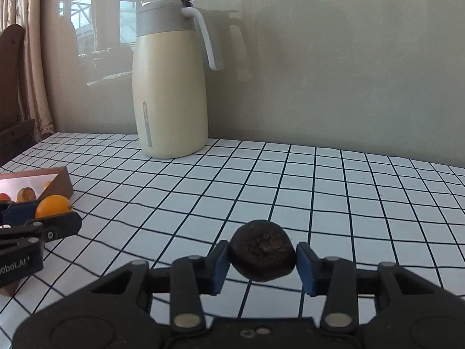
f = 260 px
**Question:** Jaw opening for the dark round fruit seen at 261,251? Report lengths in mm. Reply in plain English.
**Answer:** The physical width of the dark round fruit seen at 261,251 comes out to 32 millimetres.

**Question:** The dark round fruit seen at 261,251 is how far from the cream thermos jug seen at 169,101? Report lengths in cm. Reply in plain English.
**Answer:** The distance from the cream thermos jug seen at 169,101 to the dark round fruit seen at 261,251 is 33.8 centimetres.

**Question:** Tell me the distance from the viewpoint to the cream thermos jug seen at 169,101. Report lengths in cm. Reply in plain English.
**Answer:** The distance between the lens and the cream thermos jug seen at 169,101 is 37.7 centimetres.

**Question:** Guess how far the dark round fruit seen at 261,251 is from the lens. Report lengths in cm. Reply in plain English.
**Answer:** Along the camera's viewing axis, the dark round fruit seen at 261,251 is 12.6 centimetres out.

